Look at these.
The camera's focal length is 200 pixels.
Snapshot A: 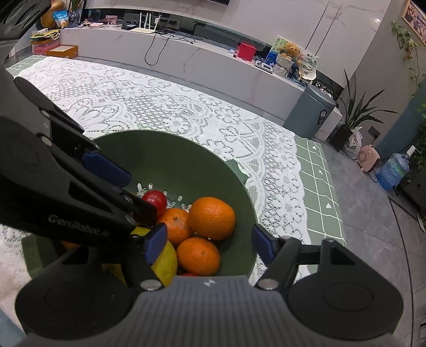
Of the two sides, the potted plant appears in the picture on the right.
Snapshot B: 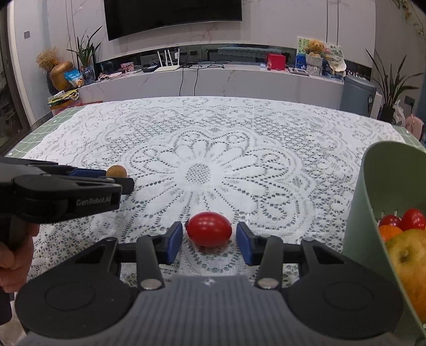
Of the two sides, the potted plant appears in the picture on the left.
